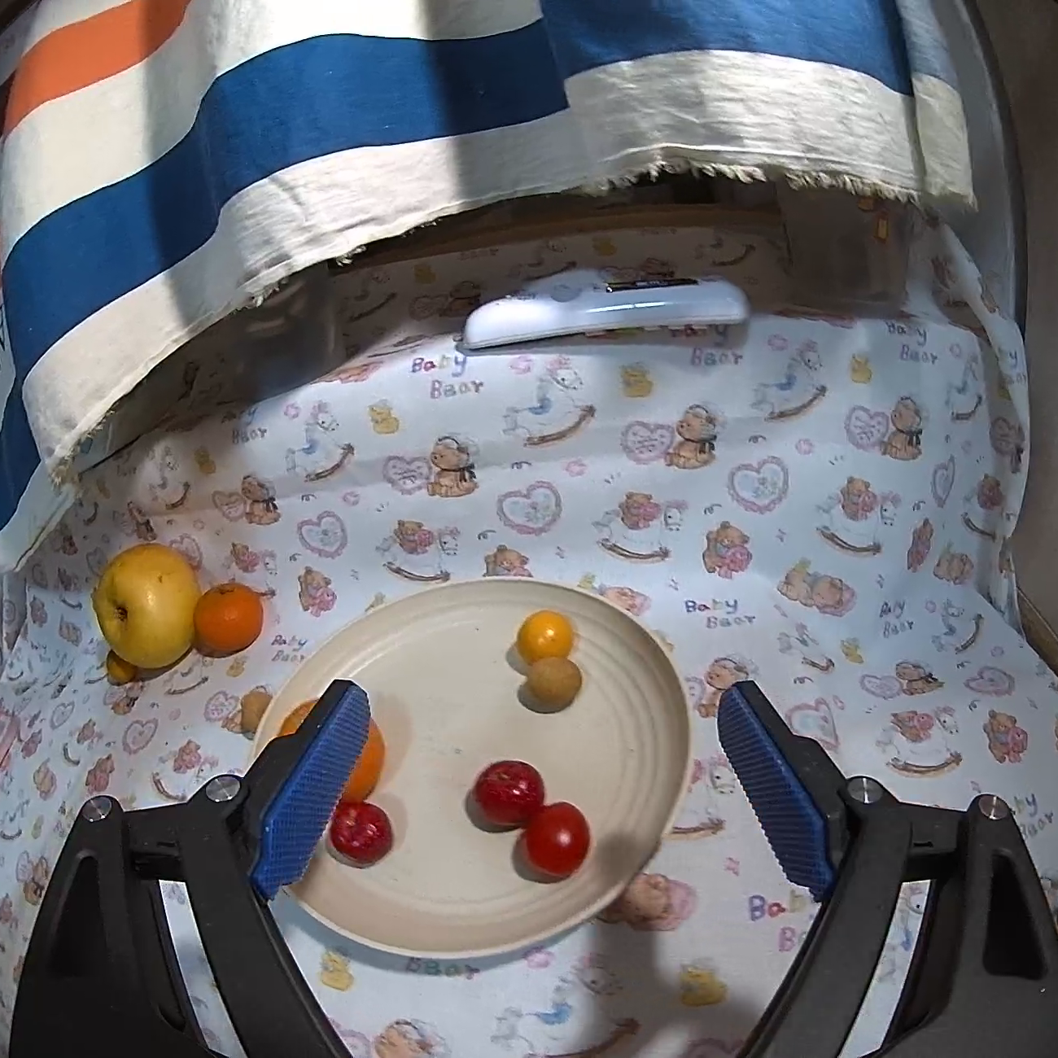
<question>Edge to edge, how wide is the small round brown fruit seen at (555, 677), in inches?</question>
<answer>1.0 in</answer>
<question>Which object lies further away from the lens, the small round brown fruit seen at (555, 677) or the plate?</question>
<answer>the plate</answer>
